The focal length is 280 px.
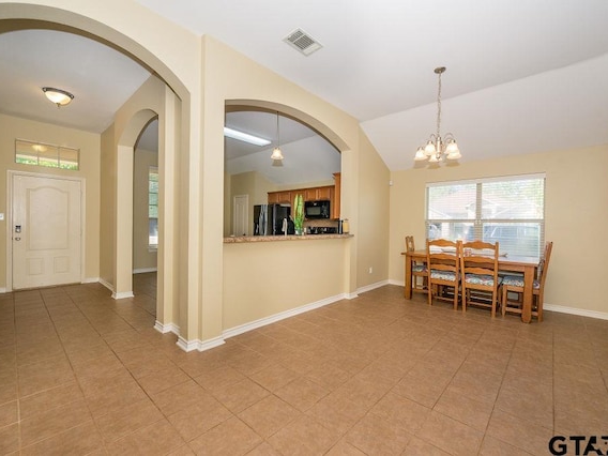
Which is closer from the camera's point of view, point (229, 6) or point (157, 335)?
point (229, 6)

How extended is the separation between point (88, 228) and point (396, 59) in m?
6.25

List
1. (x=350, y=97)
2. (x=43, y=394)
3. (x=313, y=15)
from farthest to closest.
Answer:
(x=350, y=97), (x=313, y=15), (x=43, y=394)

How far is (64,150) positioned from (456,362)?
23.9 ft

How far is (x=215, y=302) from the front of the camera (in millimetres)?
2873

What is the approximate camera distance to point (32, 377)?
2.32m

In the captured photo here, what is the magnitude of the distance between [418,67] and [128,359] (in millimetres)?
4334

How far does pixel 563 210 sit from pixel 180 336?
5506 mm

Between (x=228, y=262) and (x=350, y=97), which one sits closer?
(x=228, y=262)

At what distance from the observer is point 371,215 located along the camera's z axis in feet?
17.3

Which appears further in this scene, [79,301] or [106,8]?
[79,301]

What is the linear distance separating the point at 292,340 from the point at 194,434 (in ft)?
4.68

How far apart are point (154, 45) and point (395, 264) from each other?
5.23 metres

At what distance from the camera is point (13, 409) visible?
6.30ft

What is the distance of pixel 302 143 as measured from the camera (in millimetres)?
6454

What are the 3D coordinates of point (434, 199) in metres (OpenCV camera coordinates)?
(2.58, -0.56, 5.38)

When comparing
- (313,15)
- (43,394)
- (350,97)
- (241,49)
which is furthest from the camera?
(350,97)

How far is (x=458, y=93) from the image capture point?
3845 millimetres

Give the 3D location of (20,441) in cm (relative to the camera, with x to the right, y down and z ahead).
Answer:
(-162, 122, 163)

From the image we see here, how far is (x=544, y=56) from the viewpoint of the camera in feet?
9.59

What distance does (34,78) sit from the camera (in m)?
3.74

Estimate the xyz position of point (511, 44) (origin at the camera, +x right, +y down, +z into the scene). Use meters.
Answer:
(2.11, -1.86, 2.74)

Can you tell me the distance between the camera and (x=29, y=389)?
7.07 ft
